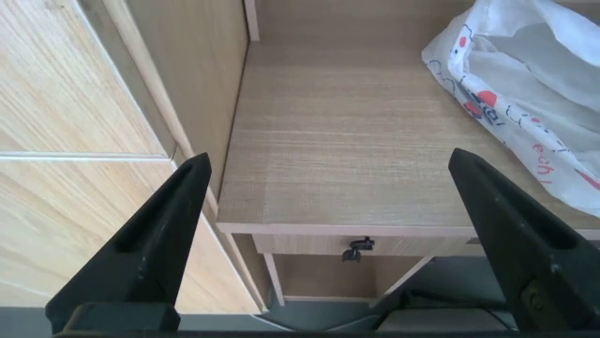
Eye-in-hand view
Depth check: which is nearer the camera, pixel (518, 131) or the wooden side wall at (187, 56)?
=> the wooden side wall at (187, 56)
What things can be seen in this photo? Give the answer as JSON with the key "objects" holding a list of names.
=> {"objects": ["black gripper fingers", "wooden shelf surface", "light wooden panels", "white plastic bag with red and blue print", "drawer front with a dark knob", "dark cables"]}
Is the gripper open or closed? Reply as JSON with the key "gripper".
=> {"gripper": "open"}
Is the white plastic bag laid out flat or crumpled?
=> Crumpled
